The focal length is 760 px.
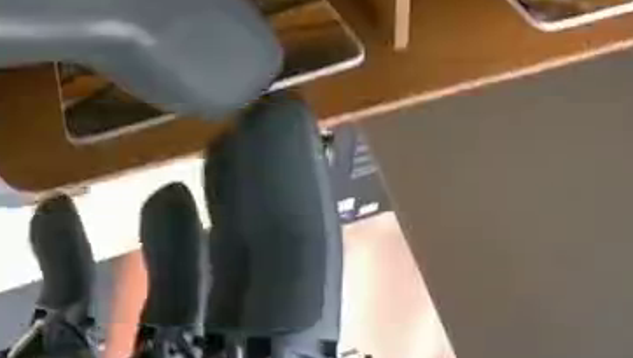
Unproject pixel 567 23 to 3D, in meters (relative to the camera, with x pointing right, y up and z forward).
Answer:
(0.049, 0.030, 0.157)

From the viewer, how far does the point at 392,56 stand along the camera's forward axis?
196mm

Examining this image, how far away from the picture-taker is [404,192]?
382 mm

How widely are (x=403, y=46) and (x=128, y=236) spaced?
41.2 cm

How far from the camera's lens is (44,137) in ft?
0.59

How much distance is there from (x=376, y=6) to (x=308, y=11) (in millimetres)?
35

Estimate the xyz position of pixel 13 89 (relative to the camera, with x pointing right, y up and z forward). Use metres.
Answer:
(-0.074, 0.021, 0.184)

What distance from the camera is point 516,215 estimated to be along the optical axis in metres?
0.37

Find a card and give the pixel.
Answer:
(312,34)

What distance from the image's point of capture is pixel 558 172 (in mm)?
385

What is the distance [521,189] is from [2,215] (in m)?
0.31

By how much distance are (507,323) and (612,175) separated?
0.10 m

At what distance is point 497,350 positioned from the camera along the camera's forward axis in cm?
33.2

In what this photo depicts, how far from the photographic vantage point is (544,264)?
0.35 metres

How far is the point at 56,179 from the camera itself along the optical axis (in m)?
0.17
